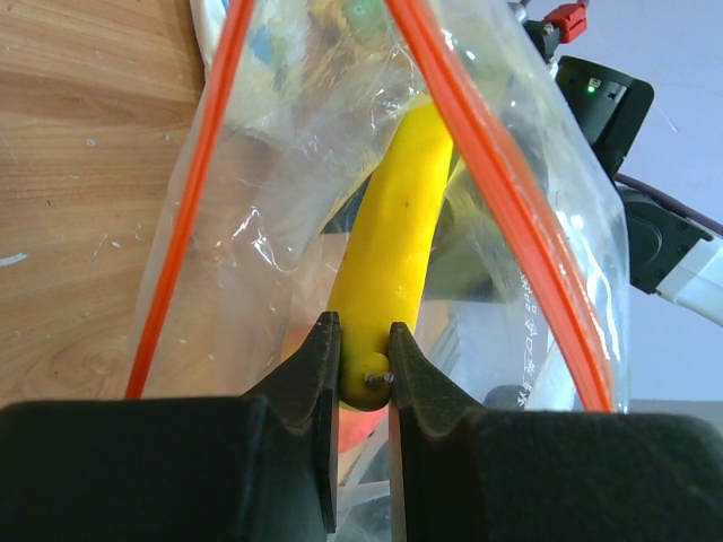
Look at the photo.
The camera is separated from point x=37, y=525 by 2.9 cm.
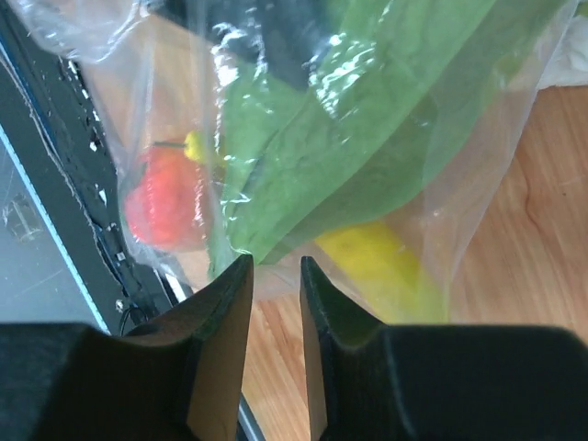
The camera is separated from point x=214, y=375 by 7.5 cm.
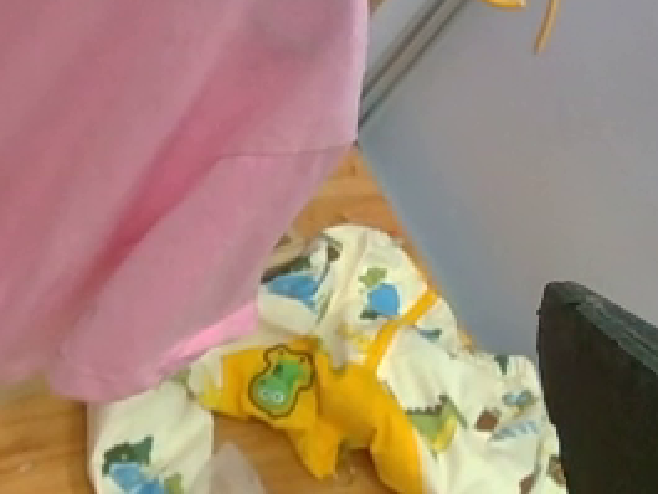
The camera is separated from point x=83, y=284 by 52.9 cm.
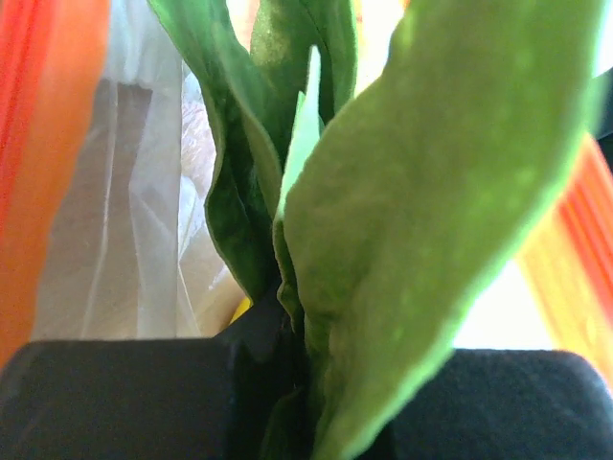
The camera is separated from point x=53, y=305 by 9.7 cm.
